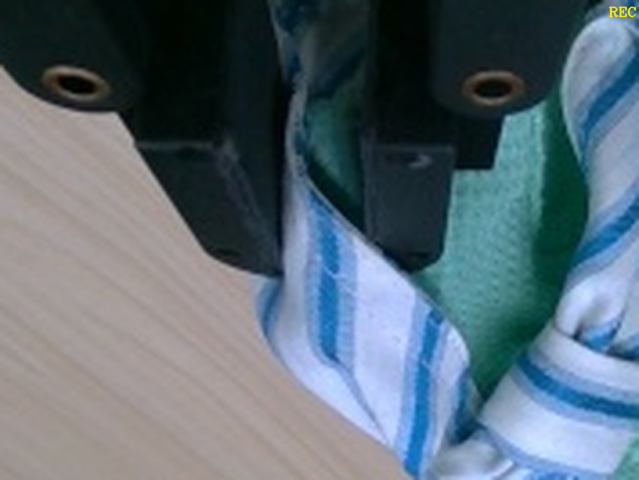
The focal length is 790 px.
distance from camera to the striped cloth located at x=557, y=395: 8.7 cm
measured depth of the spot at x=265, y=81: 8.6 cm
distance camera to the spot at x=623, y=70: 9.1 cm
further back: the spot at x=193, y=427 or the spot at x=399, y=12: the spot at x=193, y=427
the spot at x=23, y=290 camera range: 28.0 cm
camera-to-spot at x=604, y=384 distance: 8.7 cm
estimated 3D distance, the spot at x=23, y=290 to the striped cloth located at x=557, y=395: 23.2 cm
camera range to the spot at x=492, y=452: 9.2 cm
